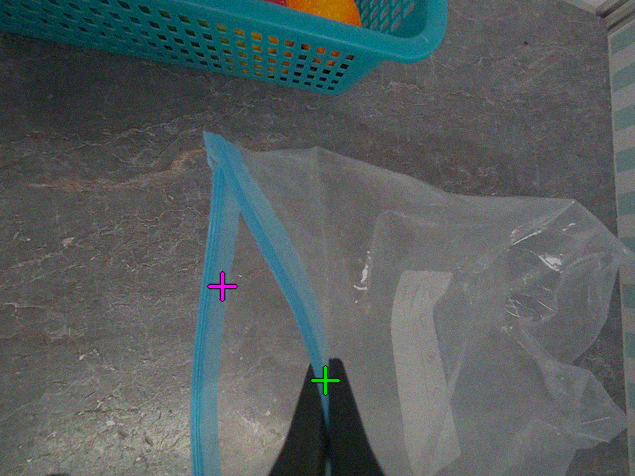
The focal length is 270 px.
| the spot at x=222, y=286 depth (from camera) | 224 millimetres |
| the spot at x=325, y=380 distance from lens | 82 millimetres |
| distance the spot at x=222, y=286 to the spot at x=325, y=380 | 162 millimetres |
